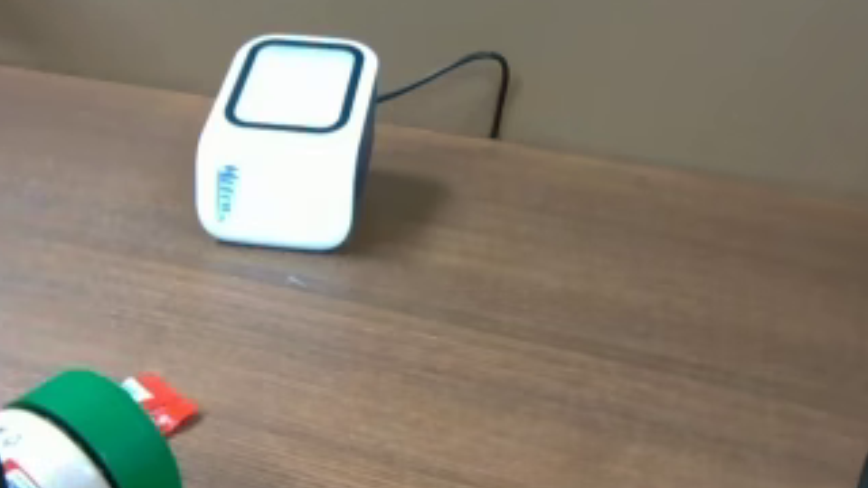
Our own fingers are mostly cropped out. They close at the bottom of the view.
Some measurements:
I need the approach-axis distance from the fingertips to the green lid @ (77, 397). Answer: 13.8 cm more.
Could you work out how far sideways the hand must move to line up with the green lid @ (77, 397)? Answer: Looks like 10.6 cm to the left.
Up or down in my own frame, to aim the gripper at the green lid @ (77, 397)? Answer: It's down.
